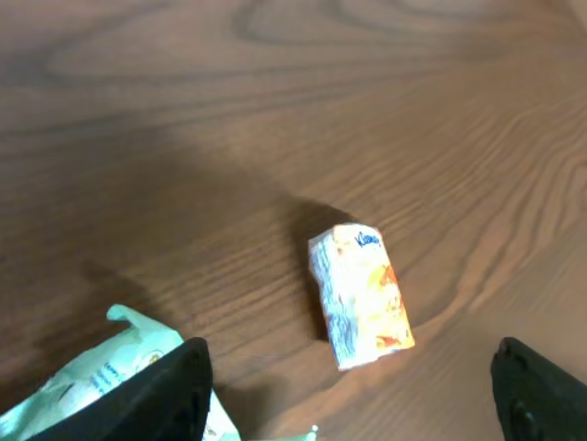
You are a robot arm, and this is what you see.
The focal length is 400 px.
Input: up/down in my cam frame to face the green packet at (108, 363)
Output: Down.
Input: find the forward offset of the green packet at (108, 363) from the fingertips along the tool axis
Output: 40 millimeters.
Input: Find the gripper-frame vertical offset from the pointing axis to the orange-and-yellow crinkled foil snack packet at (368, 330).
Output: 72 millimeters down.
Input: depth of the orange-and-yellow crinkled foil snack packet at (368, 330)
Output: 210 millimeters.
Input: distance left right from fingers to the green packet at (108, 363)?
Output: 91 millimeters left.
